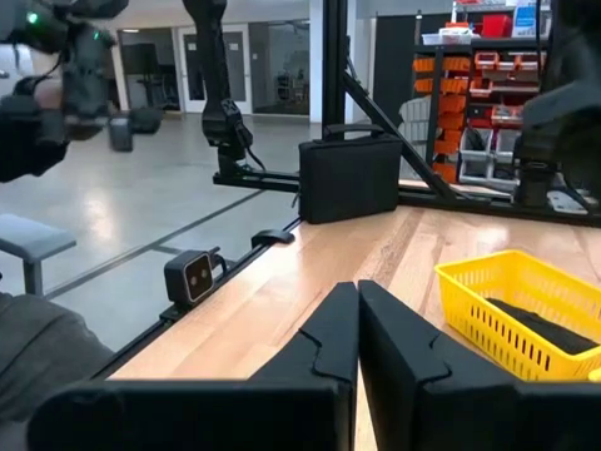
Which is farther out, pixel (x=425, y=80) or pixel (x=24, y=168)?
pixel (x=425, y=80)

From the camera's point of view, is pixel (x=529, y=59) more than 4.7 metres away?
nope

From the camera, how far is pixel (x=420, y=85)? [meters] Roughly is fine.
2.5

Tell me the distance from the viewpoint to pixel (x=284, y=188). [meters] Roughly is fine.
0.9

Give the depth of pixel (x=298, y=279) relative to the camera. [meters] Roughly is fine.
0.5

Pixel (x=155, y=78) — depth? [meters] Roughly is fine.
4.7

